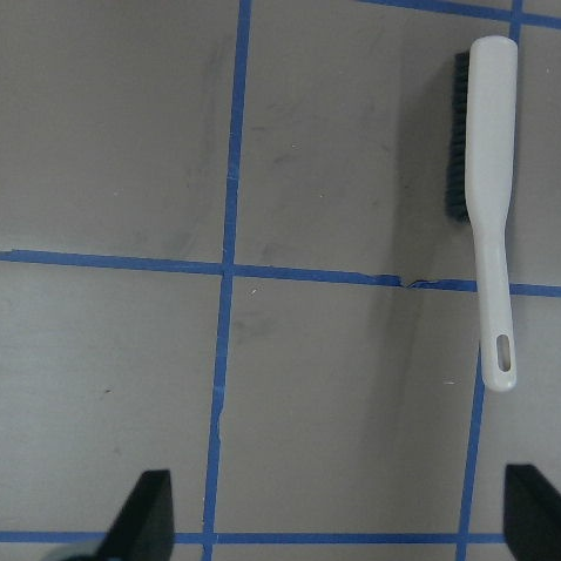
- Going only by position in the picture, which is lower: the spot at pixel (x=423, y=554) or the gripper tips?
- The spot at pixel (x=423, y=554)
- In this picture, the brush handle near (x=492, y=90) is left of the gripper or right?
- Right
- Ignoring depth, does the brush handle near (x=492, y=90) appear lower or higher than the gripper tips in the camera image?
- Higher
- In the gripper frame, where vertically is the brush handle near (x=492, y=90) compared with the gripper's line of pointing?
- Up: 180 millimetres
